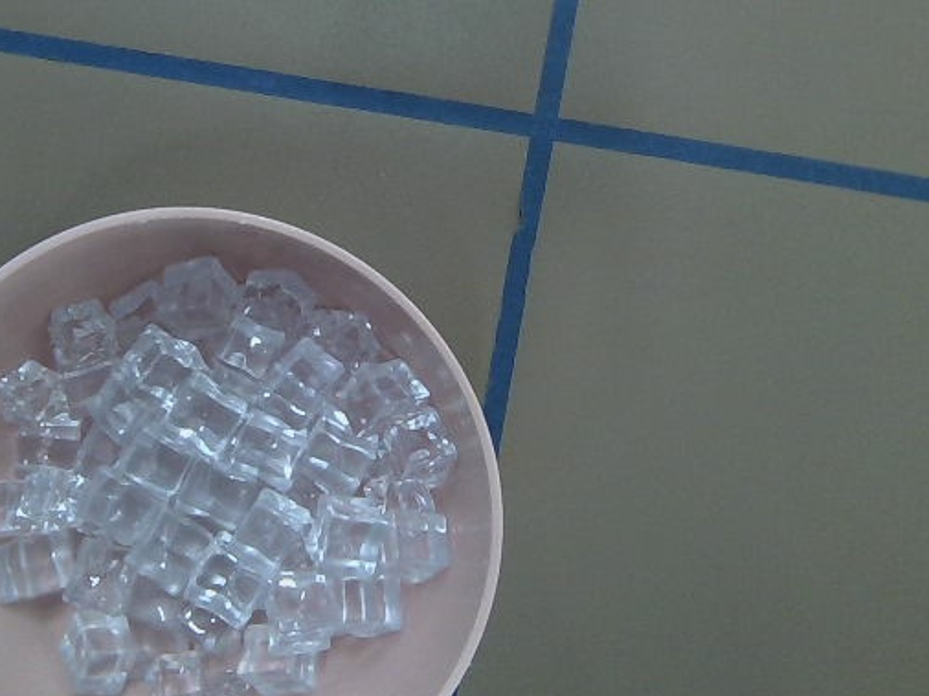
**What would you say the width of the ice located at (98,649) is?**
Approximately 2.9 centimeters.

